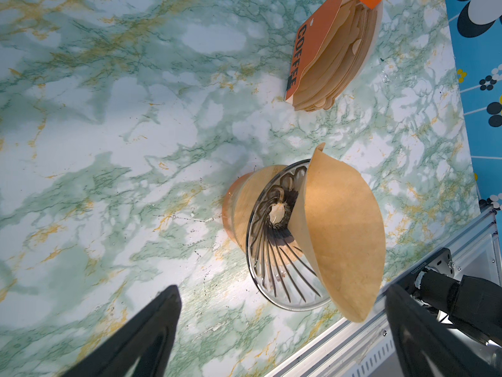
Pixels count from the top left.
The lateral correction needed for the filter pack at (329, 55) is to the right.
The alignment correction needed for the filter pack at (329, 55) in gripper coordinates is 2.7 in right and 3.7 in up.
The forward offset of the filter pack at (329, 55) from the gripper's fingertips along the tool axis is 10.3 in.
